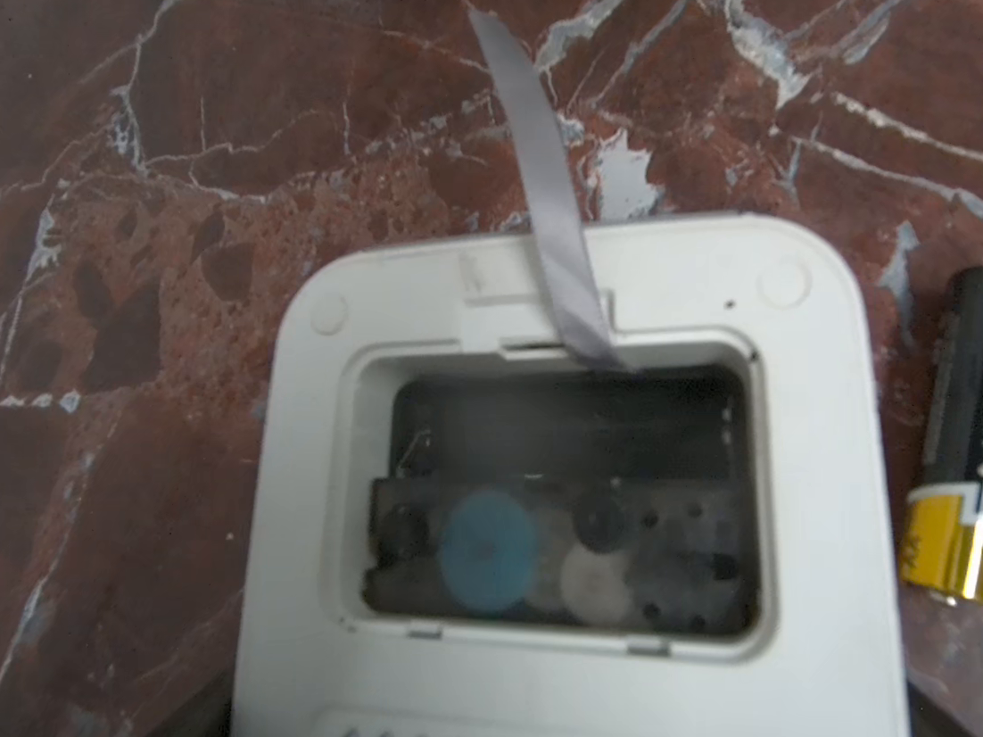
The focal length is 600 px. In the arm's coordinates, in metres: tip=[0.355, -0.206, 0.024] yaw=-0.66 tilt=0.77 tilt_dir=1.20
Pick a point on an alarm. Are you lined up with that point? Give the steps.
Alarm: at (570, 716)
Spot straight below the gripper: (551, 697)
Error right in the image ≈ 0.009 m
Error up in the image ≈ 0.005 m (measured in the arm's xy plane; from this camera angle, the point appears below the landing spot)
Image right, in the arm's axes = (cos(yaw), sin(yaw)) = (cos(-0.66), sin(-0.66)) = (0.790, -0.613)
Image up, in the arm's axes = (-sin(yaw), cos(yaw)) = (0.613, 0.790)
Move = error right × image right + error up × image up = 0.009 × (0.790, -0.613) + 0.005 × (0.613, 0.790) = (0.010, -0.002) m
Target = tip + move = (0.355, -0.206) + (0.010, -0.002) = (0.365, -0.208) m
Length of the move = √(0.010² + (-0.002)²) = 0.010 m
Lined up (within 0.02 m)? 0.010 < 0.02, so yes
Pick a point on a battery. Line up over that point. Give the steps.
Battery: at (982, 426)
Spot straight below the gripper: (551, 697)
Error right in the image ≈ 0.066 m
Error up in the image ≈ 0.039 m
Image right, in the arm's axes = (cos(yaw), sin(yaw)) = (cos(-0.66), sin(-0.66)) = (0.790, -0.613)
Image up, in the arm's axes = (-sin(yaw), cos(yaw)) = (0.613, 0.790)
Move = error right × image right + error up × image up = 0.066 × (0.790, -0.613) + 0.039 × (0.613, 0.790) = (0.076, -0.010) m
Target = tip + move = (0.355, -0.206) + (0.076, -0.010) = (0.431, -0.216) m
Length of the move = √(0.076² + (-0.010)²) = 0.077 m
Already lined up (within 0.02 m)? 0.077 ≥ 0.02, so no
